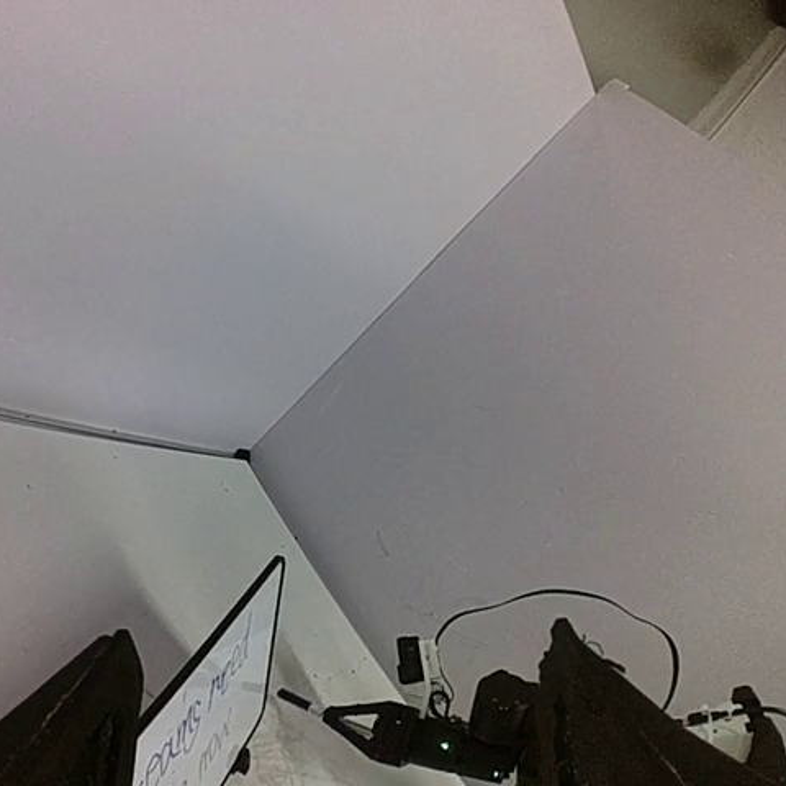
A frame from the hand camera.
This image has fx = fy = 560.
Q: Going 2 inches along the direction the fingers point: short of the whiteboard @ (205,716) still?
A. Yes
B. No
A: A. Yes
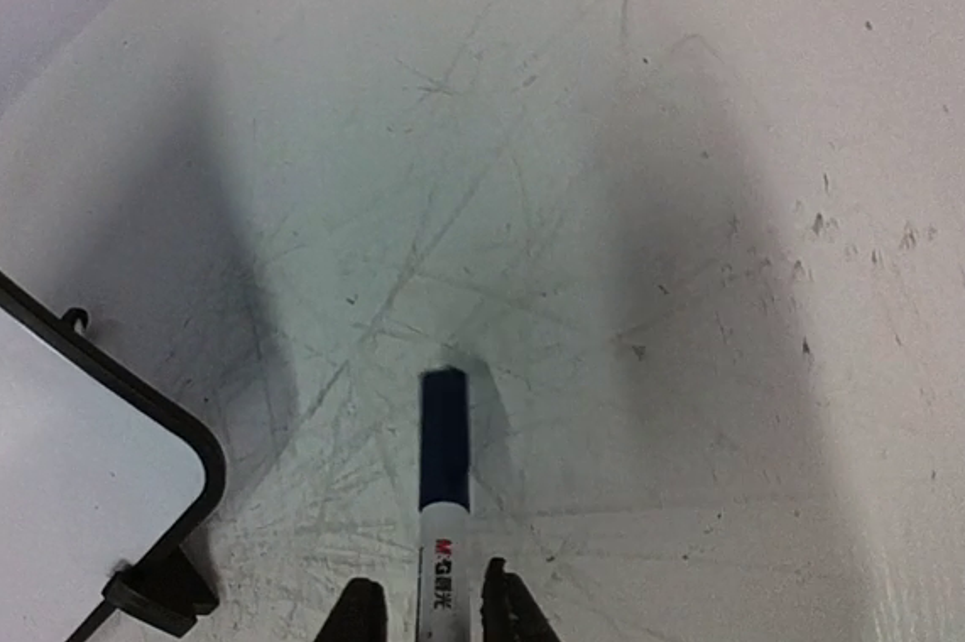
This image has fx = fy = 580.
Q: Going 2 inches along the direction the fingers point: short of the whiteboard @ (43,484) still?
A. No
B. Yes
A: A. No
